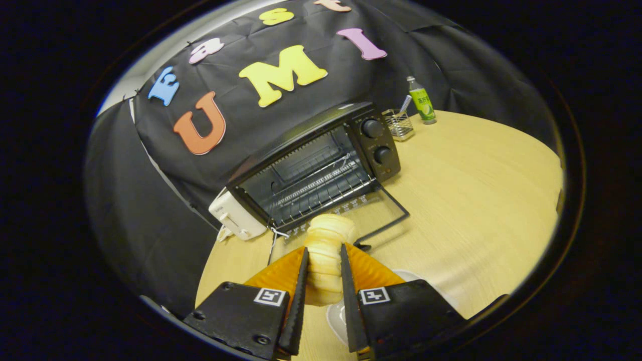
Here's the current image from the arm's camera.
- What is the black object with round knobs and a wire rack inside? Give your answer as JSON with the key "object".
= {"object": "toaster oven"}
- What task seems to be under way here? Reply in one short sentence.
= The gripper seems to be putting a bread-like item into the open oven, or taking it out.
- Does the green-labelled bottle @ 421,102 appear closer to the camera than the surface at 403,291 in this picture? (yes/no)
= no
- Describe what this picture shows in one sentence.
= A fisheye view shows a two-fingered gripper holding a pale, bread-like item in front of an open toaster oven on a wooden table, with colourful letters on a black cloth behind.
